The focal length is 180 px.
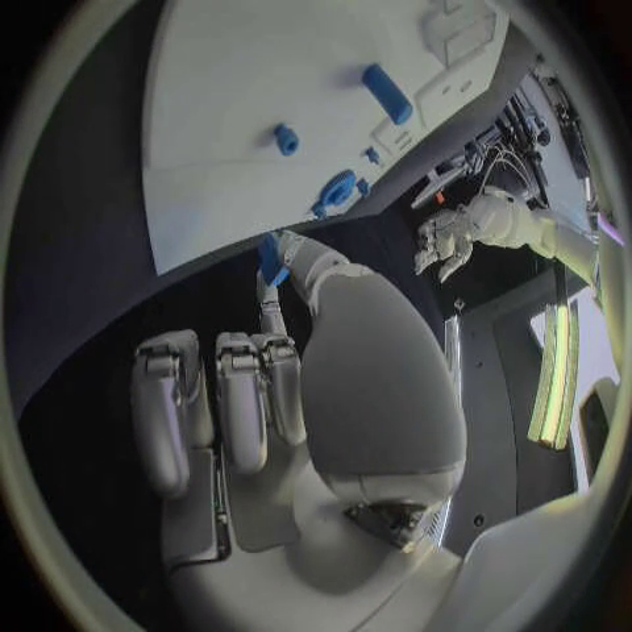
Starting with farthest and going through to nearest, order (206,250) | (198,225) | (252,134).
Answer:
(206,250)
(198,225)
(252,134)

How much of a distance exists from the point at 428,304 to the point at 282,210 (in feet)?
6.67

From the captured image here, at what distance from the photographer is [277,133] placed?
3.45 inches

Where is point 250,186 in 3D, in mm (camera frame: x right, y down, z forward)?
(-54, -92, 137)

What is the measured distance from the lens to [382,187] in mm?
390

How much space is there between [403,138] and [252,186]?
0.737 ft

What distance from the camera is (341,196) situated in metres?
0.24

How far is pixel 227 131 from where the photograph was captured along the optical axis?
0.226ft

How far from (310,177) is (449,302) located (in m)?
2.68

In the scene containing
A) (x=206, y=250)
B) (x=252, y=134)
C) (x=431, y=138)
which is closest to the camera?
(x=252, y=134)

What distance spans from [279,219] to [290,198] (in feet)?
0.13

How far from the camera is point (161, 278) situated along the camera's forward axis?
15.4cm

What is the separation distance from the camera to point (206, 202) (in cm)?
11.5

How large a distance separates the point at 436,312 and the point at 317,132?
7.751 ft

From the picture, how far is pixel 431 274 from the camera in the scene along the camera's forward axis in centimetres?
215.5

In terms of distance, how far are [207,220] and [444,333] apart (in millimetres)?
2546

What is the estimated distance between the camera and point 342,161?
0.621ft

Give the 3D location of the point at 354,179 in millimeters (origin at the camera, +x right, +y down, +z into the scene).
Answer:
(64, -162, 231)

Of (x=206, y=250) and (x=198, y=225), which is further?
(x=206, y=250)

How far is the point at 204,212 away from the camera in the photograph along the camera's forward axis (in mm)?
124

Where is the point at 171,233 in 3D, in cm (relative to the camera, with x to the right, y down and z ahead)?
(-11.6, -5.4, 11.5)

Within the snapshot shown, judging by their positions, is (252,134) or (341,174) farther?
(341,174)

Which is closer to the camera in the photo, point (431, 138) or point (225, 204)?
point (225, 204)
